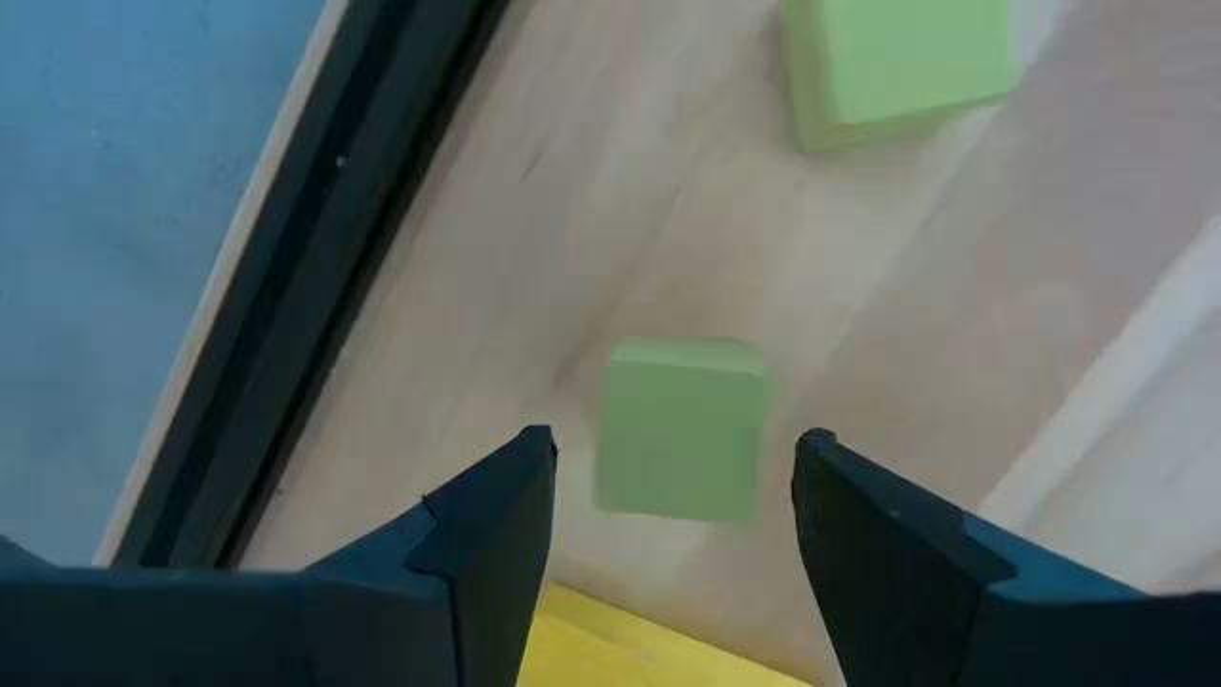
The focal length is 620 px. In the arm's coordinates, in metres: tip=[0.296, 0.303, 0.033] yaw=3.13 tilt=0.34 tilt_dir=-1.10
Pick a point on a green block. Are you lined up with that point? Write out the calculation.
Green block: pixel (683, 388)
Going straight down, the gripper lands at: (675, 448)
Gap right in the image ≈ 0.002 m
Gap up in the image ≈ 0.011 m
Image right, in the arm's axes = (cos(yaw), sin(yaw)) = (cos(3.13), sin(3.13)) = (-1.000, 0.012)
Image up, in the arm's axes = (-sin(yaw), cos(yaw)) = (-0.012, -1.000)
Move = gap right * image right + gap up * image up = 0.002 * (-1.000, 0.012) + 0.011 * (-0.012, -1.000) = (-0.002, -0.011) m
New position = tip + move = (0.296, 0.303) + (-0.002, -0.011) = (0.294, 0.292) m
Length of the move = sqrt((-0.002)^2 + (-0.011)^2) = 0.011 m
Lined up (within 0.02 m)? 0.011 < 0.02, so yes
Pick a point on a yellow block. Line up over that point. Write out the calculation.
Yellow block: pixel (596, 647)
Going straight down, the gripper lands at: (675, 448)
Gap right in the image ≈ -0.020 m
Gap up in the image ≈ -0.052 m
Image right, in the arm's axes = (cos(yaw), sin(yaw)) = (cos(3.13), sin(3.13)) = (-1.000, 0.012)
Image up, in the arm's axes = (-sin(yaw), cos(yaw)) = (-0.012, -1.000)
Move = gap right * image right + gap up * image up = -0.020 * (-1.000, 0.012) + (-0.052) * (-0.012, -1.000) = (0.021, 0.052) m
New position = tip + move = (0.296, 0.303) + (0.021, 0.052) = (0.317, 0.355) m
Length of the move = sqrt(0.021^2 + 0.052^2) = 0.056 m
Lined up before moving (within 0.02 m)? 0.056 >= 0.02, so no
